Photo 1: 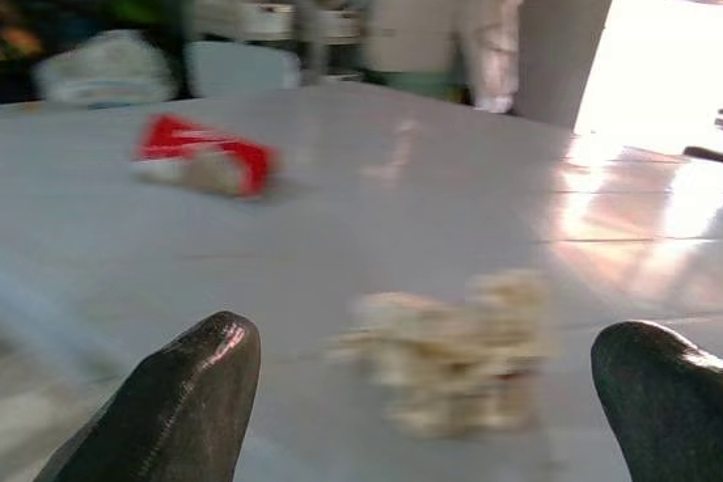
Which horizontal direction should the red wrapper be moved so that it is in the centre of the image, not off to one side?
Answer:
Right.
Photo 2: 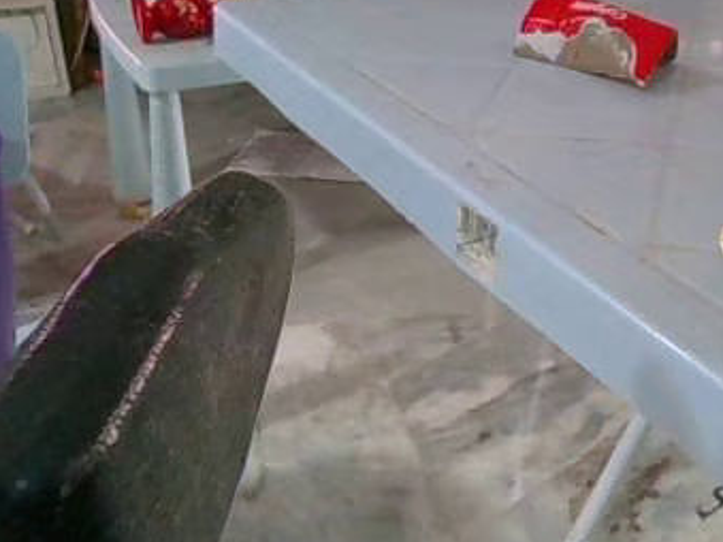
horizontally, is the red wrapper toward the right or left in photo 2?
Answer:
Right.
